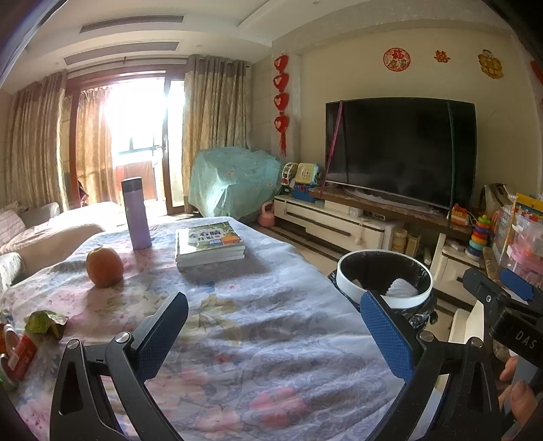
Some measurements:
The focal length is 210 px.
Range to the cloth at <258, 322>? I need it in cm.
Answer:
about 26.7 cm
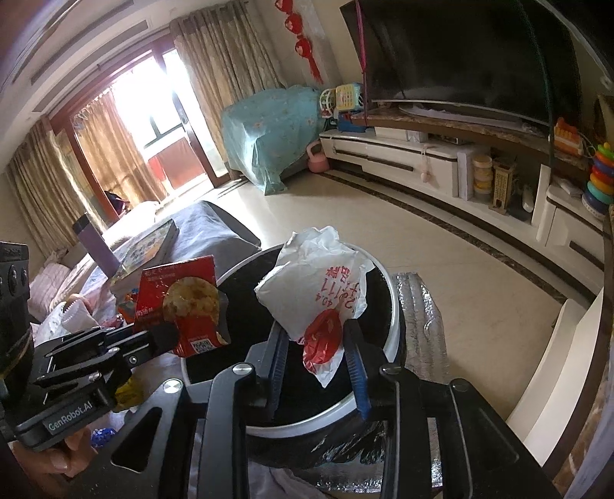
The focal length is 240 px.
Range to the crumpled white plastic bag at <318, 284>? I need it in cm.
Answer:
about 11.6 cm
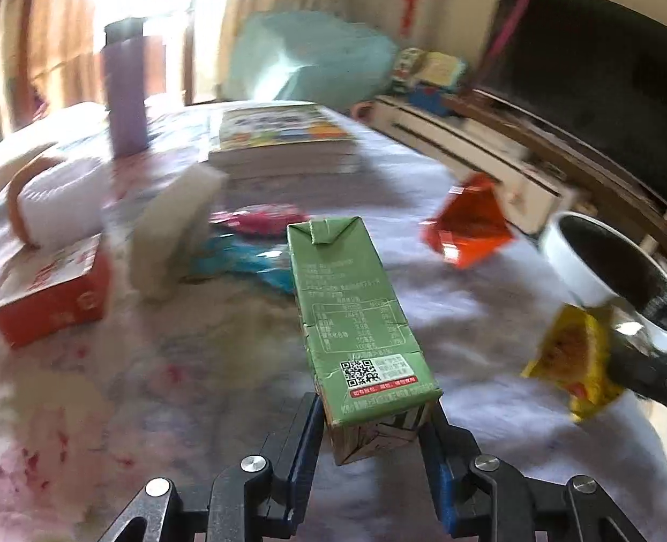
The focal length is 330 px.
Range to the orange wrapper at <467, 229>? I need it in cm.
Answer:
about 21.5 cm
